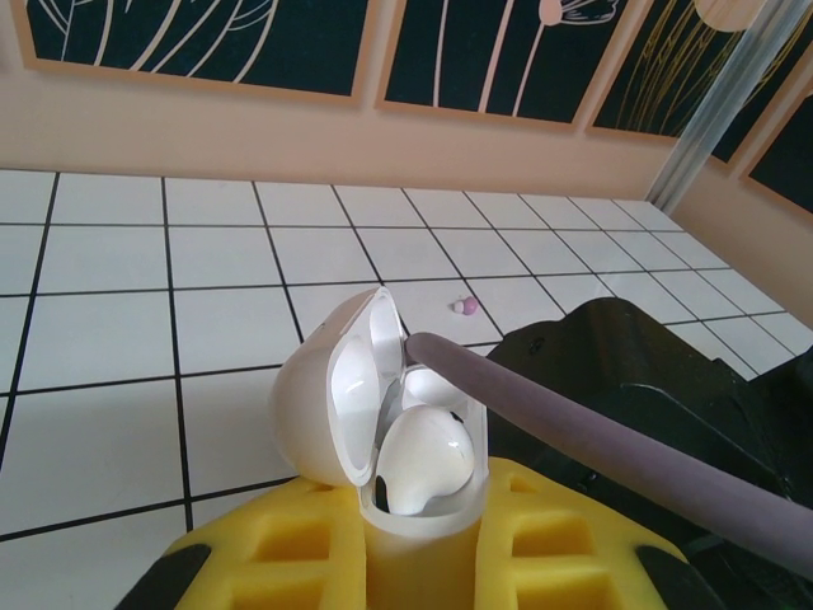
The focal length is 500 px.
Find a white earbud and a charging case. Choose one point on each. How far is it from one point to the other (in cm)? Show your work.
White earbud: at (427, 451), depth: about 7.6 cm
Charging case: at (343, 388), depth: about 8.0 cm
Offset in the image plane: about 1.6 cm
Depth offset = 8.0 - 7.6 = 0.4 cm
Distance = sqrt(offset in the image plane^2 + depth offset^2) = sqrt(1.6^2 + 0.4^2) = 1.6 cm
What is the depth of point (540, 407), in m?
0.081
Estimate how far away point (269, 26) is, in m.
0.513
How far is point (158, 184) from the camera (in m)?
0.552
